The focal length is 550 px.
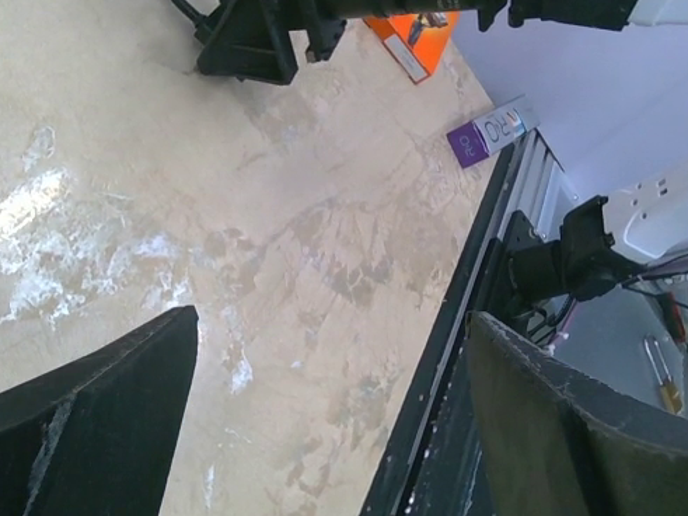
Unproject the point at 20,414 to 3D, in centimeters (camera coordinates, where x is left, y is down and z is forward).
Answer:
(4.6, 2.2, 8.0)

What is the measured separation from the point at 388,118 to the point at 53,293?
0.37m

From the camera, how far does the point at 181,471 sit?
325 mm

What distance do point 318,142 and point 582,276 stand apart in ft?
1.00

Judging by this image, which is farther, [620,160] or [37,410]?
[620,160]

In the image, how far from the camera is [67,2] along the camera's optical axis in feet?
1.15

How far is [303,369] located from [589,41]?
0.59 meters

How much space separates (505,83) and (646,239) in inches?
14.79

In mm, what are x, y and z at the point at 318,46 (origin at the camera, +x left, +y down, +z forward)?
(17, -139, 353)

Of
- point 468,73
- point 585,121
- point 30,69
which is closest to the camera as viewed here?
point 30,69

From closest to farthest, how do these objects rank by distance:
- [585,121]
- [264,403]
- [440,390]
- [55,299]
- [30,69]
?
1. [55,299]
2. [30,69]
3. [264,403]
4. [440,390]
5. [585,121]

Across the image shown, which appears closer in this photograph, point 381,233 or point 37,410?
point 37,410

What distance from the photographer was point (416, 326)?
0.51m

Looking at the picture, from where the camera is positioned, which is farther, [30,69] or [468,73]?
[468,73]

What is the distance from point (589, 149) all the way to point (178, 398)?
2.685ft

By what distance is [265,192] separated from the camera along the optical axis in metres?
0.42

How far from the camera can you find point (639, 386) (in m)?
0.82

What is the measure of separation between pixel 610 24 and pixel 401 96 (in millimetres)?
305

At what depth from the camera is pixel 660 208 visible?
479 millimetres

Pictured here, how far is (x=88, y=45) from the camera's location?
1.156 feet

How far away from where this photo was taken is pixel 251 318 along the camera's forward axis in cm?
38.6

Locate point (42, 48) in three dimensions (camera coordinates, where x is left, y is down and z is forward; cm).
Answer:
(18.5, -12.9, 33.1)

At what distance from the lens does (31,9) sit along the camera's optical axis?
1.091 feet
